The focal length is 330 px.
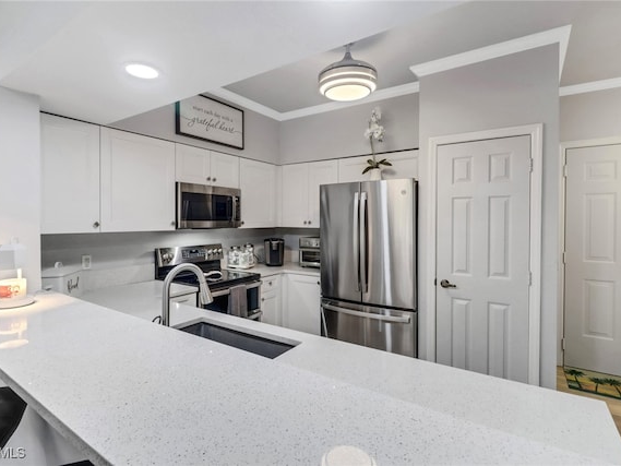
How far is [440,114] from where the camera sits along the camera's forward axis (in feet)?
8.43

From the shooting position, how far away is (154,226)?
2.58 m

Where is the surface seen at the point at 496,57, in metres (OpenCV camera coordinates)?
(1.31, -1.25, 2.36)

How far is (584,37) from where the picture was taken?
2287mm

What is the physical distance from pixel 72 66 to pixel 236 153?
199 cm

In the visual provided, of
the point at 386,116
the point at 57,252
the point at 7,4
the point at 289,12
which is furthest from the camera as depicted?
the point at 386,116

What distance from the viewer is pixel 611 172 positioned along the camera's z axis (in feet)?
9.75

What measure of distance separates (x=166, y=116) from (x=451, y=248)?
8.35 ft

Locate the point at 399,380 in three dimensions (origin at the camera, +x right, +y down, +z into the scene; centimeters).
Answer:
(30, 49, 109)

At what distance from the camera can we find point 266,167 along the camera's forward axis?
12.5ft

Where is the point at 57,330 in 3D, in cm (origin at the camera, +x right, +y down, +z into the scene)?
(-94, 36, 117)

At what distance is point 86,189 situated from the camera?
2.16m

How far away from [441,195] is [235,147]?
6.72ft

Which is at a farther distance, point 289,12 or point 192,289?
point 192,289

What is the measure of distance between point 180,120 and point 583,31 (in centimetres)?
300

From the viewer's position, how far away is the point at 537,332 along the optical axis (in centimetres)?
226

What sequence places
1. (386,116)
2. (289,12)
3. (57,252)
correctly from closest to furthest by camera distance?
(289,12)
(57,252)
(386,116)

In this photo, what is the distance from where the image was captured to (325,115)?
12.0ft

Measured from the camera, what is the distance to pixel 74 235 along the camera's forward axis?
91.0 inches

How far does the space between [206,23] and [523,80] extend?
218 centimetres

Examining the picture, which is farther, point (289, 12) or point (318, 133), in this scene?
point (318, 133)

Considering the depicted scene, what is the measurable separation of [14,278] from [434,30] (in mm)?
2853

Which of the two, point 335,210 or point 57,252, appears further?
point 335,210
